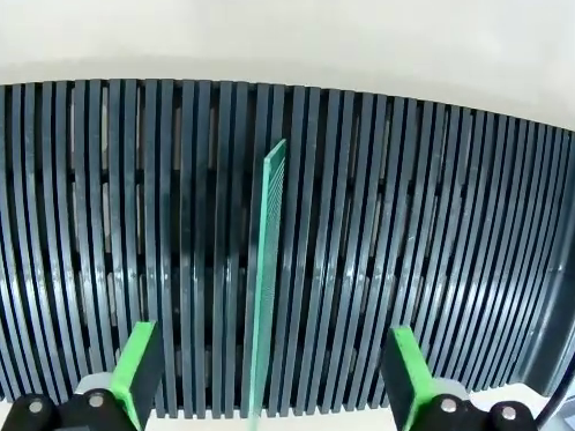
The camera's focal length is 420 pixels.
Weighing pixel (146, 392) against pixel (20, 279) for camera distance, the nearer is pixel (146, 392).
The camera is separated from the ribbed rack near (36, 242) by 0.17m.
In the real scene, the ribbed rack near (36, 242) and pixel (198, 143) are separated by 0.09m, point to point.
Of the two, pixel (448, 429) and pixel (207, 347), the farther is pixel (207, 347).
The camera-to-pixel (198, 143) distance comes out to 0.17m.
